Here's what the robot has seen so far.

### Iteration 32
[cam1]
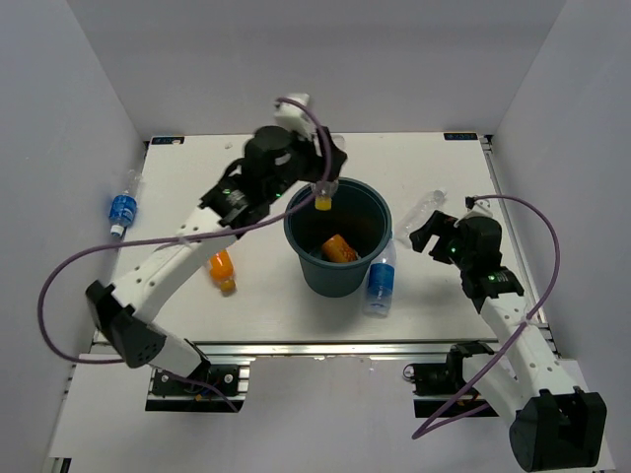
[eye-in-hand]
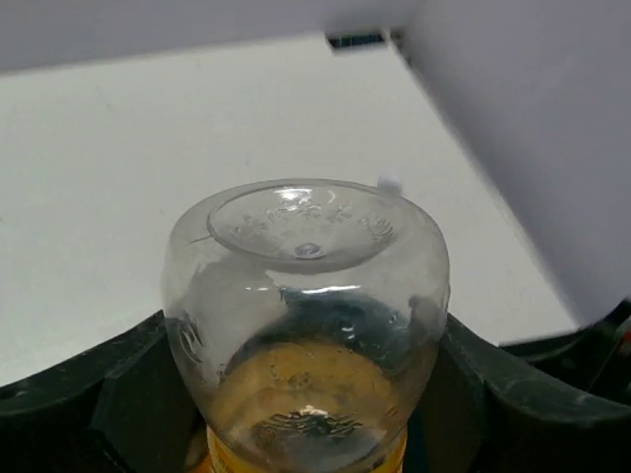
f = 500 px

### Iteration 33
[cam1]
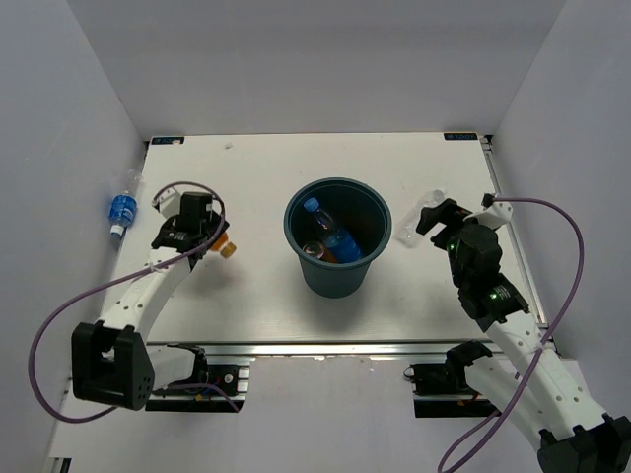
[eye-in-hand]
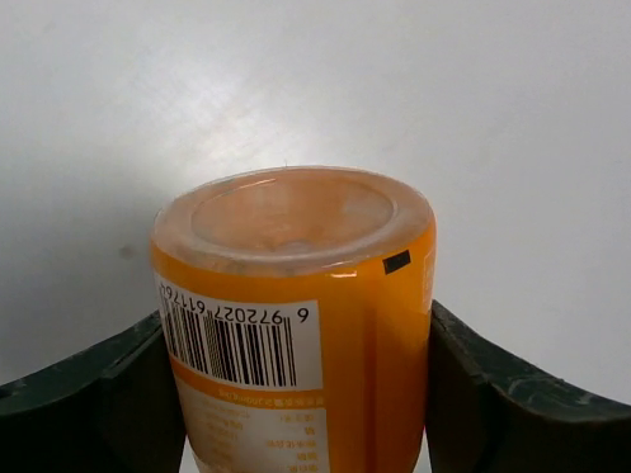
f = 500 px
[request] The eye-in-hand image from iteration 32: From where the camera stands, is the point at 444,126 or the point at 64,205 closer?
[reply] It looks like the point at 64,205 is nearer.
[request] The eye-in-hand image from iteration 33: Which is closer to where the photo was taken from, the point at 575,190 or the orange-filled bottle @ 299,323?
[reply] The orange-filled bottle @ 299,323 is closest.
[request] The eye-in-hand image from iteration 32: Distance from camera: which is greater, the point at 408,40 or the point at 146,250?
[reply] The point at 408,40 is further.
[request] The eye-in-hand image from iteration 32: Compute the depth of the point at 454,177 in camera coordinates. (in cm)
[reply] Looks like 74.1 centimeters.
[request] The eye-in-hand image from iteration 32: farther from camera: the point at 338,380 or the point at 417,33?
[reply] The point at 417,33, it's more distant.
